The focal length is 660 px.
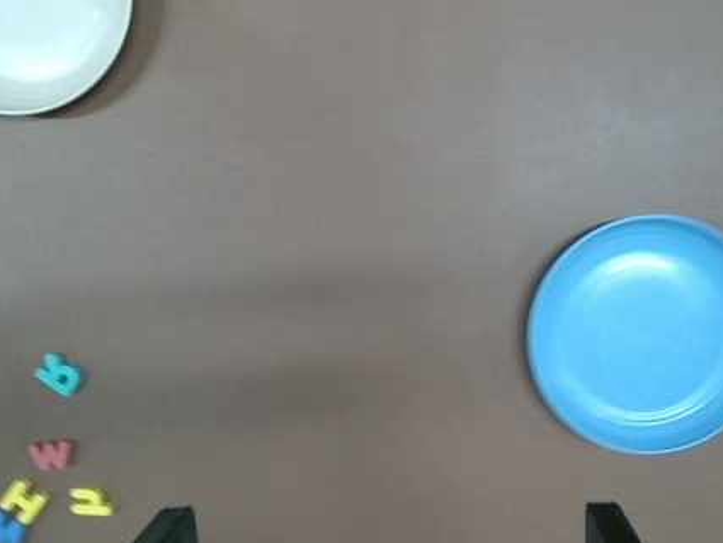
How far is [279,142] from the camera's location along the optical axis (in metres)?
0.562

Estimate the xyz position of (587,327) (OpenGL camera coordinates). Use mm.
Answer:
(189, -47, -532)

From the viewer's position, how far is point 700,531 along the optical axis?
0.541 meters

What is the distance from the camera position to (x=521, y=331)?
0.547 meters

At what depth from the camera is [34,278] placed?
605mm

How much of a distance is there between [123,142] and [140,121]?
0.075 feet

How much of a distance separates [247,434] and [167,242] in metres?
0.181

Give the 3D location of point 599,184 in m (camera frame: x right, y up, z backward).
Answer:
(0.197, 0.072, -0.527)

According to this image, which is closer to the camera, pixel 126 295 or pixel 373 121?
pixel 373 121

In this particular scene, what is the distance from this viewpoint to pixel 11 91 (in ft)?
1.914

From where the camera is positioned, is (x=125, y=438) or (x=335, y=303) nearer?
(x=335, y=303)

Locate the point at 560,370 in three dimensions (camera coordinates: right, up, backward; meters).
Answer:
(0.166, -0.083, -0.535)

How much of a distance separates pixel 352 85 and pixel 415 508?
367 mm

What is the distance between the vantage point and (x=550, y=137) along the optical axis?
0.529 metres

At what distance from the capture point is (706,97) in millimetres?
508

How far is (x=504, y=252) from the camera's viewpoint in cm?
54.3

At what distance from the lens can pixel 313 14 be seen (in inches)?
21.56

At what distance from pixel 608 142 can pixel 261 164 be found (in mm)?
290

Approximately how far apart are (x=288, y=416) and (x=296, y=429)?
14 mm

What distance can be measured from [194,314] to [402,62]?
0.910ft

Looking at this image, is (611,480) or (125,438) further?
(125,438)
